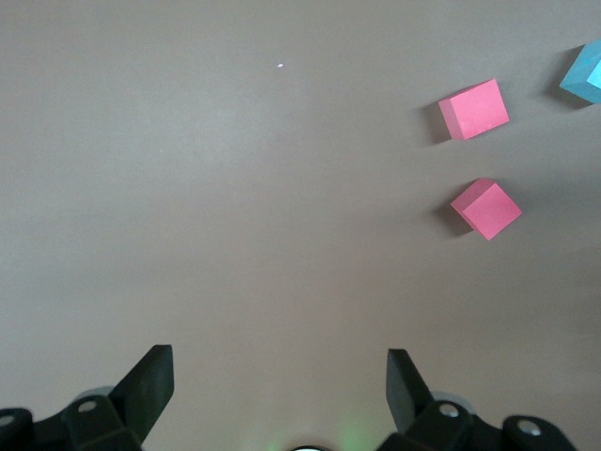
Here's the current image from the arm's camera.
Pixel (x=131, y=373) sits 125mm from the camera.
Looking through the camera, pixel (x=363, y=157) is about 564mm away.
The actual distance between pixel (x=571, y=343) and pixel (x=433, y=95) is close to 478mm.
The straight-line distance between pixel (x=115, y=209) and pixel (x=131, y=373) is 565mm.
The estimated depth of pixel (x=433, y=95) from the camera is 533mm.
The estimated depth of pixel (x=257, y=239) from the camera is 612mm.
